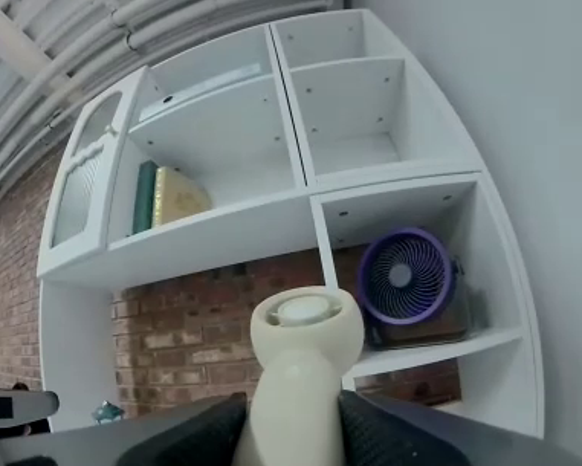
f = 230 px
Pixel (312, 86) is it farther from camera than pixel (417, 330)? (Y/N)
Y

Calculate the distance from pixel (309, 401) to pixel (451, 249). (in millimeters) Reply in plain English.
The distance from pixel (309, 401) to pixel (451, 249) is 467 mm.

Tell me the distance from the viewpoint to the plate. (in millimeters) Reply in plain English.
I can't see the plate here.

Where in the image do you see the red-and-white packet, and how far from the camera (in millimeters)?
I can't find the red-and-white packet in this picture.

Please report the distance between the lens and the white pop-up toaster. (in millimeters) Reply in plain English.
I can't answer that: there isn't a white pop-up toaster in the photo.

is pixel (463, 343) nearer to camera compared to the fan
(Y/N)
N

